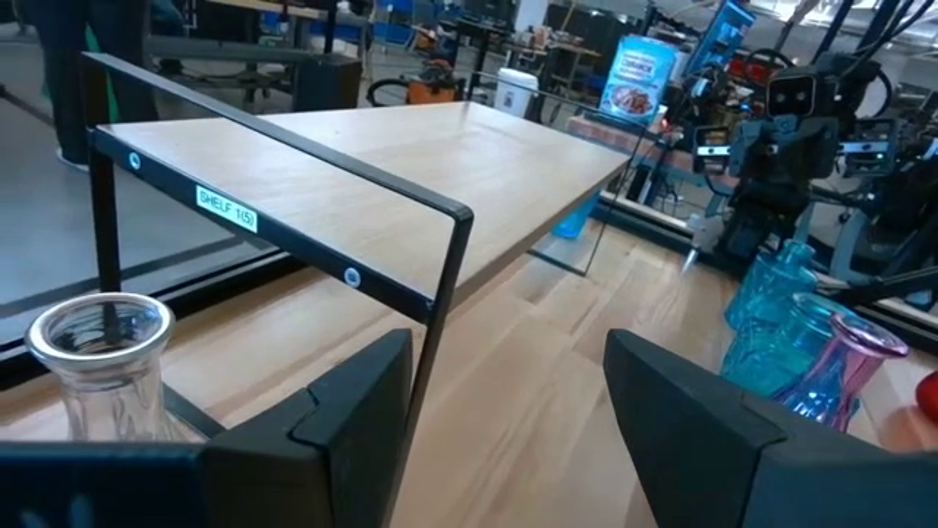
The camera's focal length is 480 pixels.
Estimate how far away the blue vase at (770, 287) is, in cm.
49.3
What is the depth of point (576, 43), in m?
5.038
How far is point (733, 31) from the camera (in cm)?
277.4
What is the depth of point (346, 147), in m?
0.285
